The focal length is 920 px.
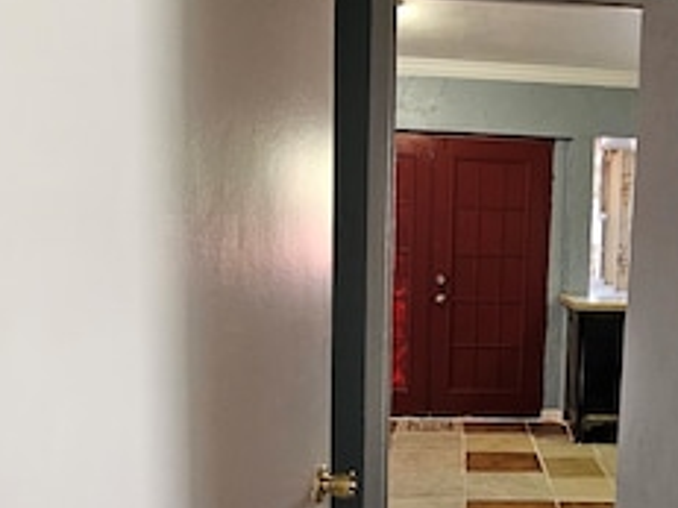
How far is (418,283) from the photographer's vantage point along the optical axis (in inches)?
215

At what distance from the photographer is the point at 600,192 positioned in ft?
19.3

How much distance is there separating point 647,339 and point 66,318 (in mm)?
2024

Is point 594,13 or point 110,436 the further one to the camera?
point 594,13

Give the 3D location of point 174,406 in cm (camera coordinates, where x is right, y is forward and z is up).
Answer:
(-14, 86, -14)

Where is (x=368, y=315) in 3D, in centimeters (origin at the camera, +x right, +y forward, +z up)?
(9, 269, -18)

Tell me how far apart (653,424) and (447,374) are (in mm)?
3095

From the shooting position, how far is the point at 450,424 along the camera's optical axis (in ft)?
17.6

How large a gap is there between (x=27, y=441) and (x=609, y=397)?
15.3 feet

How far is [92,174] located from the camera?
73cm

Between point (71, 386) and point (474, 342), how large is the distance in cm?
488

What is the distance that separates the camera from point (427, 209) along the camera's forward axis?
17.7ft

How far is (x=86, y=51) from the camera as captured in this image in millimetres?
713

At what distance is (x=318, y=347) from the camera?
1415mm

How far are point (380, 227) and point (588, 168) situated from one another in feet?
9.64

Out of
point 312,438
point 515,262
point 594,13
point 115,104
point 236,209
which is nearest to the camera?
point 115,104

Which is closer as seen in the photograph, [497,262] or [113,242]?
[113,242]

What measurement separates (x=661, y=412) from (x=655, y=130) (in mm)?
771

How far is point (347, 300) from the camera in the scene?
2.68 meters

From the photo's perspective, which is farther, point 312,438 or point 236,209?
point 312,438

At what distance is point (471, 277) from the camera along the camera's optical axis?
5422mm

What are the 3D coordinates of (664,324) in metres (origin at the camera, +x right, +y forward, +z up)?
(0.88, 2.38, -0.19)

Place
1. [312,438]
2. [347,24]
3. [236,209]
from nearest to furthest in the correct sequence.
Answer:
1. [236,209]
2. [312,438]
3. [347,24]
